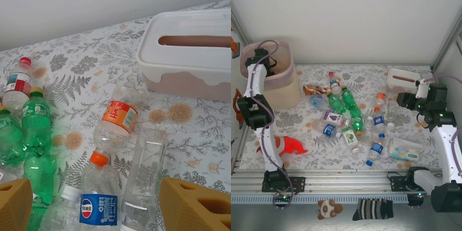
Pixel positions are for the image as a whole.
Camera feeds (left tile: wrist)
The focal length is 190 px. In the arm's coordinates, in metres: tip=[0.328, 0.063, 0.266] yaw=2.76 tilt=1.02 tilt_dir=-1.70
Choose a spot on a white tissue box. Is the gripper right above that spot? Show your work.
White tissue box: at (197, 54)
Where the gripper would land: (151, 211)
Offset right in the image ~ 0.104 m
Offset up in the image ~ 0.212 m
Image right, in the arm's axes = (cos(yaw), sin(yaw)) = (cos(2.76), sin(2.76)) = (-0.928, 0.372)
Image up, in the arm's axes = (-sin(yaw), cos(yaw)) = (-0.372, -0.928)
Move = offset right * image right + offset up * image up = 0.104 * (-0.928, 0.372) + 0.212 * (-0.372, -0.928) = (-0.175, -0.158) m
Goal = tip + move = (0.328, 0.063) + (-0.175, -0.158) = (0.153, -0.095) m
Length of the move = sqrt((-0.175)**2 + (-0.158)**2) = 0.236 m
Lined up (within 0.02 m)? 0.236 >= 0.02, so no
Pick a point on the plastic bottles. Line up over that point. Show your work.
Plastic bottles: at (35, 125)
Where the gripper would land: (151, 211)
Offset right in the image ~ -0.212 m
Offset up in the image ~ 0.167 m
Image right, in the arm's axes = (cos(yaw), sin(yaw)) = (cos(2.76), sin(2.76)) = (-0.928, 0.372)
Image up, in the arm's axes = (-sin(yaw), cos(yaw)) = (-0.372, -0.928)
Move = offset right * image right + offset up * image up = -0.212 * (-0.928, 0.372) + 0.167 * (-0.372, -0.928) = (0.135, -0.234) m
Goal = tip + move = (0.328, 0.063) + (0.135, -0.234) = (0.463, -0.171) m
Length of the move = sqrt(0.135**2 + (-0.234)**2) = 0.270 m
Lined up already (within 0.02 m)? 0.270 >= 0.02, so no
